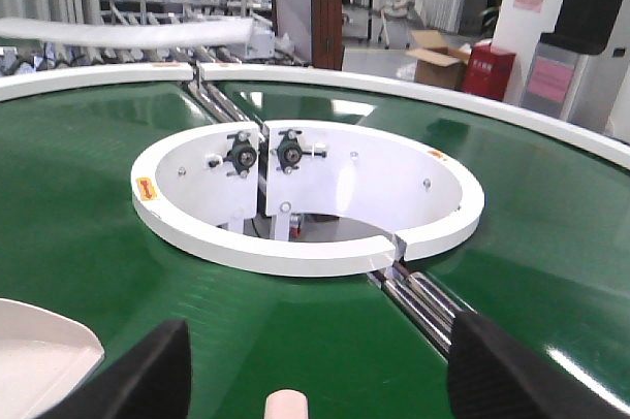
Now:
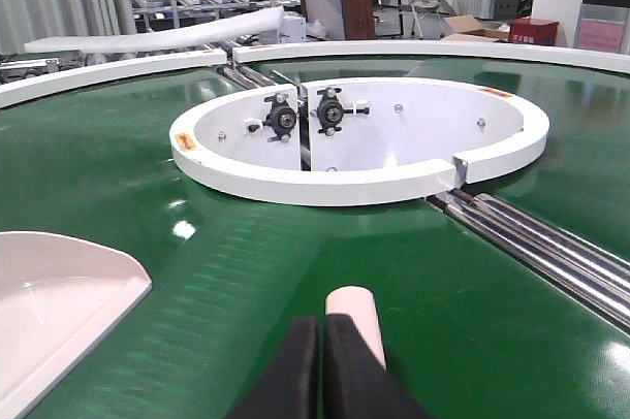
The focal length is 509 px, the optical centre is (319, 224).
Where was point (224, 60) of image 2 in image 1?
[190, 76]
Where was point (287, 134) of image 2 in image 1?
[246, 170]
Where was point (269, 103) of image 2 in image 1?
[230, 140]
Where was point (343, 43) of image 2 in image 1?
[309, 71]
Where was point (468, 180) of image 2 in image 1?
[406, 258]
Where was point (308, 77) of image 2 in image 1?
[271, 105]
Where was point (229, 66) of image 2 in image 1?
[195, 82]
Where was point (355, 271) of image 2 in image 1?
[295, 352]
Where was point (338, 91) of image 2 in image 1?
[298, 133]
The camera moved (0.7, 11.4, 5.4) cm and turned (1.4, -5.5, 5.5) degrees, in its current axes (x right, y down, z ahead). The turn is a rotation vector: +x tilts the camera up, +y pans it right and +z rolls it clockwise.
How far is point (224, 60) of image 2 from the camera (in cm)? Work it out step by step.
Same point in image 1: (190, 76)
Lens distortion: small
Without the rotation = (190, 76) rotated by (-1.4, 5.5, -5.5) degrees = (229, 103)
Parallax in y = 103 - 60 = 43 px
Pixels from centre = 103 - 224 = -121 px
Depth = (focal length · move down - pixels from centre · move ahead) / parallax = (509 · 11.4 - (-121) · 5.4) / 43 = (5802.6 - (-653.4)) / 43 = 6456 / 43 = 150.1 cm
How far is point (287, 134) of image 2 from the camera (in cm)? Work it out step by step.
Same point in image 1: (246, 170)
Lens distortion: small
Without the rotation = (246, 170) rotated by (-1.4, 5.5, -5.5) degrees = (291, 188)
Parallax in y = 188 - 134 = 54 px
Pixels from centre = 188 - 224 = -36 px
Depth = (focal length · move down - pixels from centre · move ahead) / parallax = (509 · 11.4 - (-36) · 5.4) / 54 = (5802.6 - (-194.4)) / 54 = 5997 / 54 = 111.1 cm
